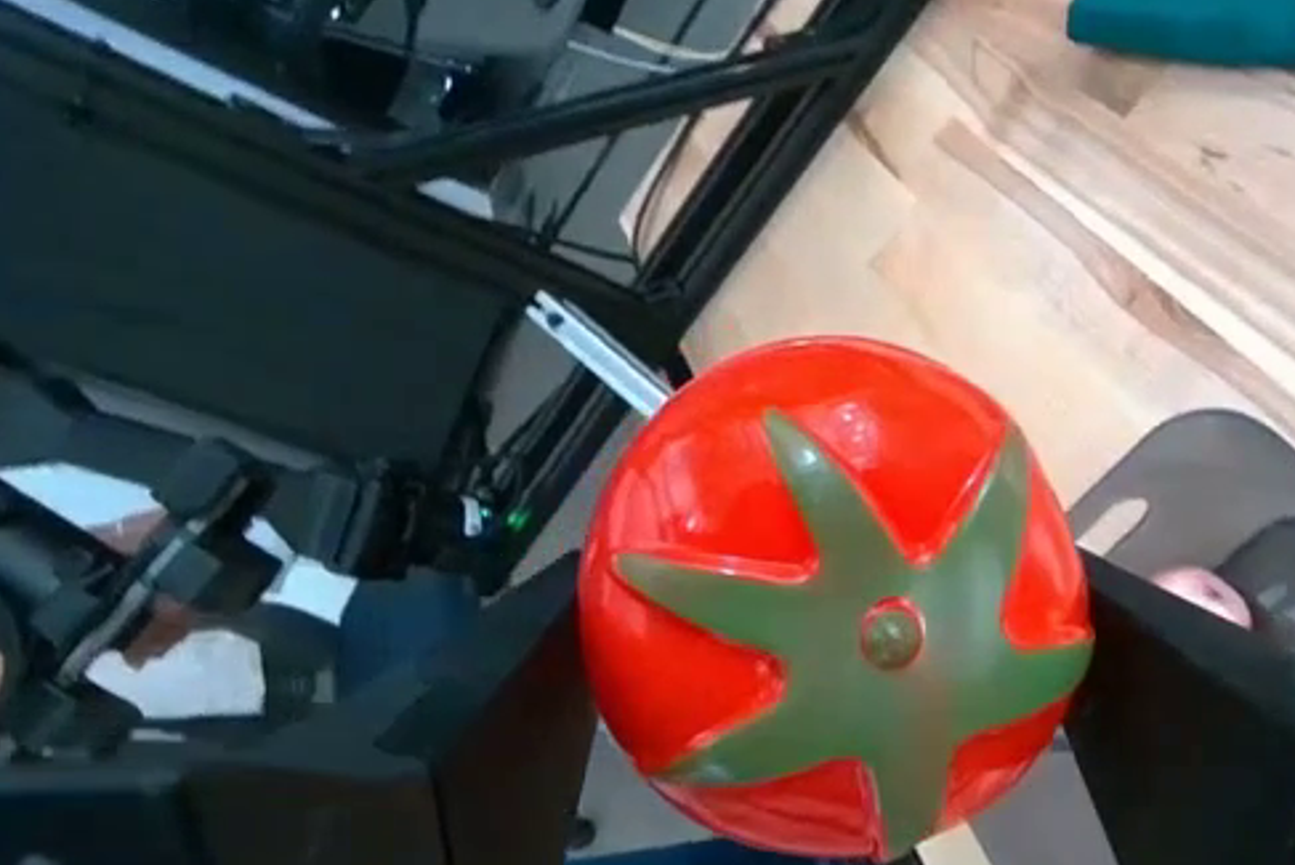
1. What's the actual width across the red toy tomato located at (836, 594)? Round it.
5 cm.
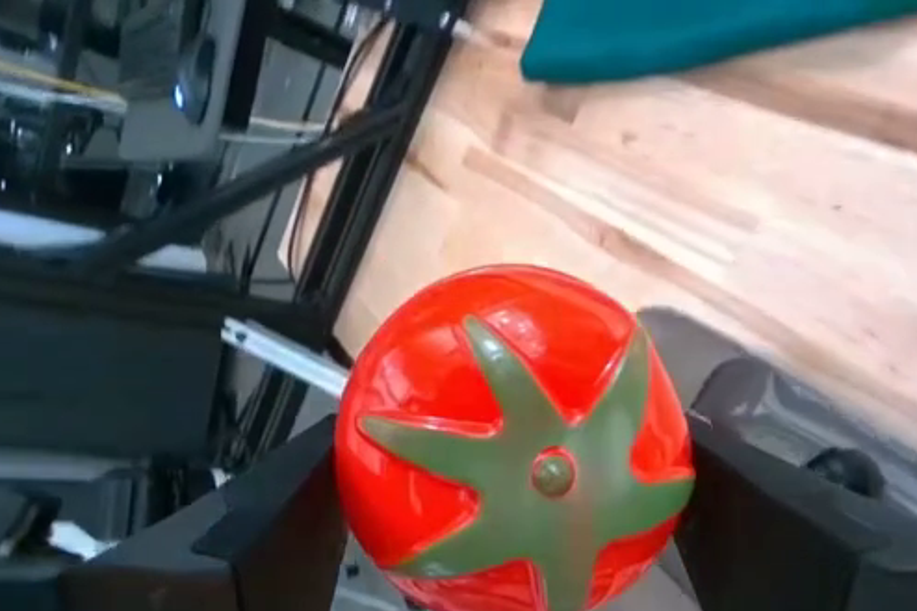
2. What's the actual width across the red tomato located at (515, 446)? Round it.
5 cm.
